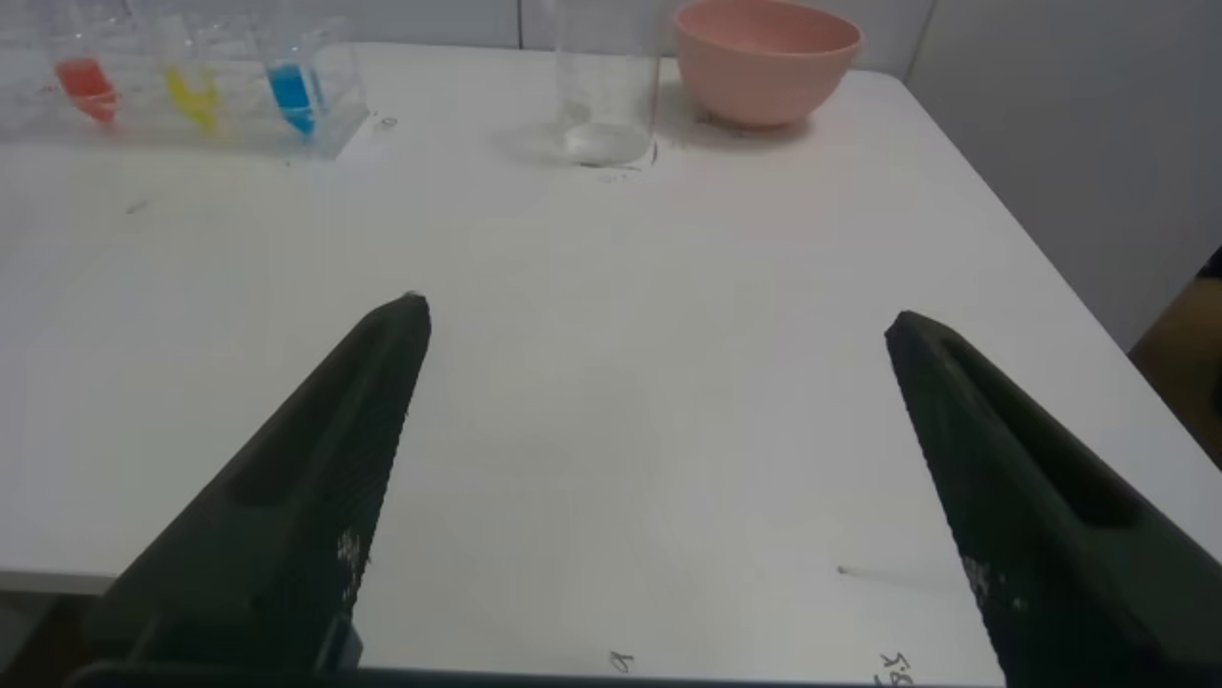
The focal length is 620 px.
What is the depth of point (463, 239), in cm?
38.2
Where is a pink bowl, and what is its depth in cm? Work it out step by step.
Location: (760, 86)
Opposite edges: (680, 64), (850, 64)
Size in the image = 850 - 680 = 170 px
Physical size ≈ 12.6 cm
Distance = focal length · physical size / size in the image = 620 · 12.6 / 170 = 46.0 cm
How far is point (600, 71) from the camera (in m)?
0.415
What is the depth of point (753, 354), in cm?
31.7
